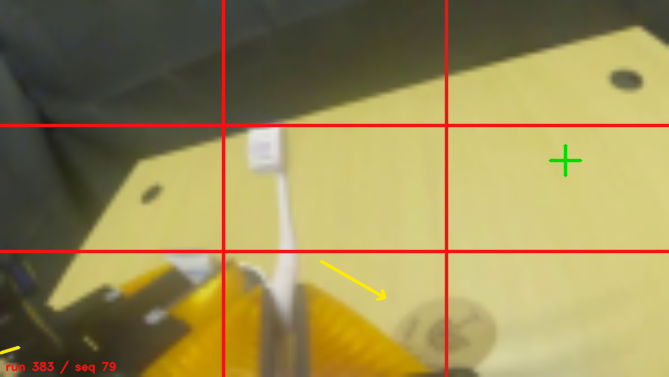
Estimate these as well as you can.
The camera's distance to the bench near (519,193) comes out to 0.361 meters.
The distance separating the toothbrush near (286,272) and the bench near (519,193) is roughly 0.303 meters.
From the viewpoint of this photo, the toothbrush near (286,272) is 0.152 meters away.
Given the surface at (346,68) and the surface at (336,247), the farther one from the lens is the surface at (346,68).
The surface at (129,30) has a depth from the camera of 0.617 meters.
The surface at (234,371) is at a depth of 0.088 meters.
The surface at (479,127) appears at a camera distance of 0.463 meters.
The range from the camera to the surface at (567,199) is 0.327 meters.
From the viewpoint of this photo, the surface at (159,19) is 0.595 meters away.
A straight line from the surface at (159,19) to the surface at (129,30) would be 0.088 meters long.
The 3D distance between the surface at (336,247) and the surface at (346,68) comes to 0.382 meters.
